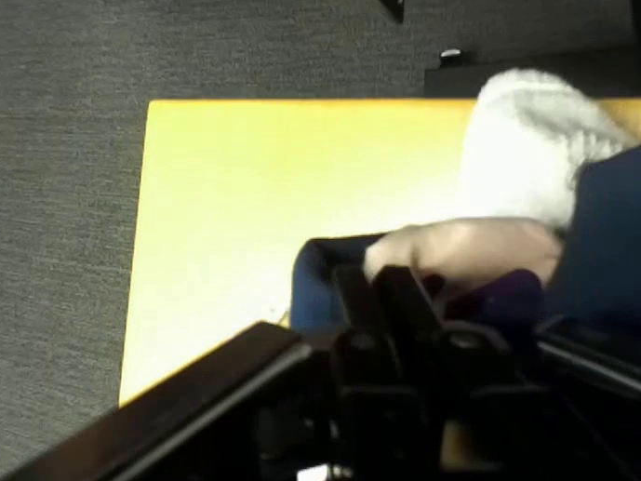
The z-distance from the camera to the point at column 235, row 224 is 35 centimetres.
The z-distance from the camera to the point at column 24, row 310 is 147 centimetres.
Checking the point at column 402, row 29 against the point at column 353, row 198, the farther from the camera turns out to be the point at column 402, row 29.
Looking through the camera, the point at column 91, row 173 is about 141 centimetres away.
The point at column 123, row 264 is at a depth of 136 centimetres.
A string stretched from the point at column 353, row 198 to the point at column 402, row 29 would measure 88 centimetres.
